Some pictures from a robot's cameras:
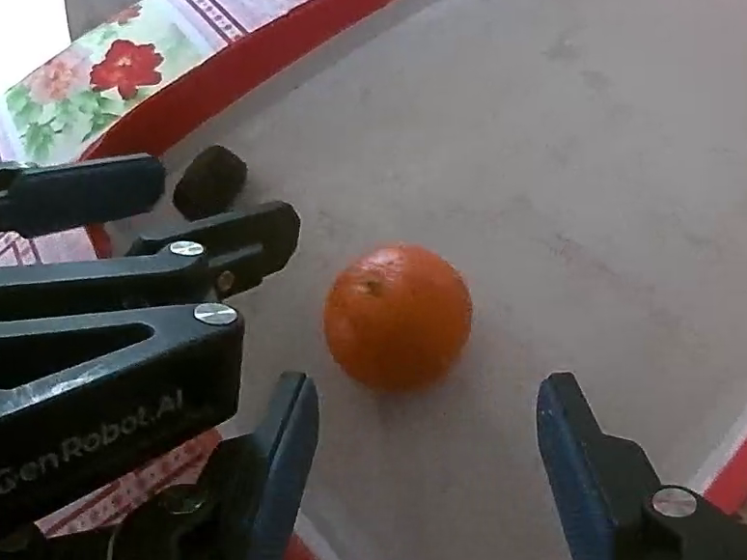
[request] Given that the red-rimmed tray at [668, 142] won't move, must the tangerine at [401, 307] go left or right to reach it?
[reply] right
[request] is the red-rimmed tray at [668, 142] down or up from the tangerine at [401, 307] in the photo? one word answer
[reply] up
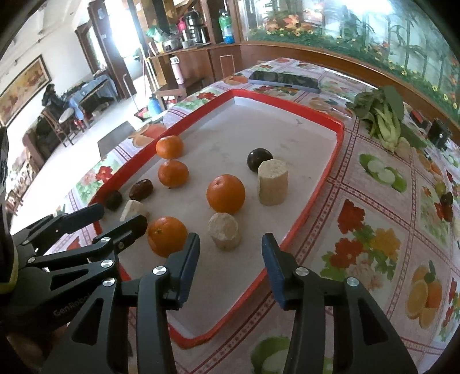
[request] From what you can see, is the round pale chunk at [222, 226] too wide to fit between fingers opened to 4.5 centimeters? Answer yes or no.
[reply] no
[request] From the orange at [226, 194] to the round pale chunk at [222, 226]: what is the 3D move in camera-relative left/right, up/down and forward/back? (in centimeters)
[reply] 0.2 centimeters left, 2.6 centimeters down and 1.2 centimeters back
